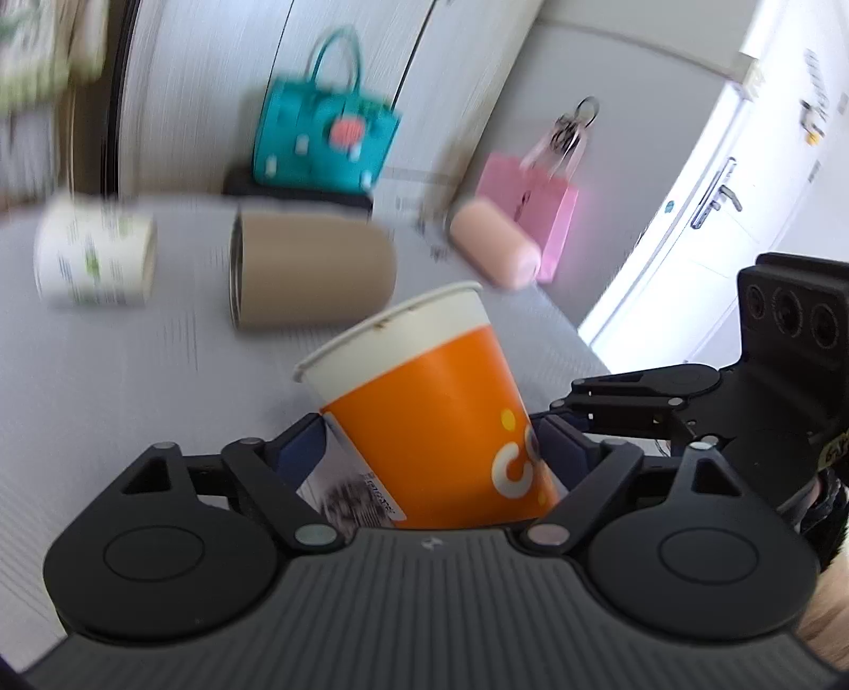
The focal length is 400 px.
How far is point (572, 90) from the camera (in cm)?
89.6
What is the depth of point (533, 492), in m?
0.14
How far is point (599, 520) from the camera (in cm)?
6.4
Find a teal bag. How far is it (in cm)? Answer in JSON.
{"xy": [322, 140], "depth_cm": 73.4}
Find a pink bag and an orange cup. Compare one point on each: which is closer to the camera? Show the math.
Pink bag: at (537, 197), depth ~ 94.3 cm
Orange cup: at (417, 391), depth ~ 12.6 cm
Compare the depths: 12.6 < 94.3
Answer: orange cup
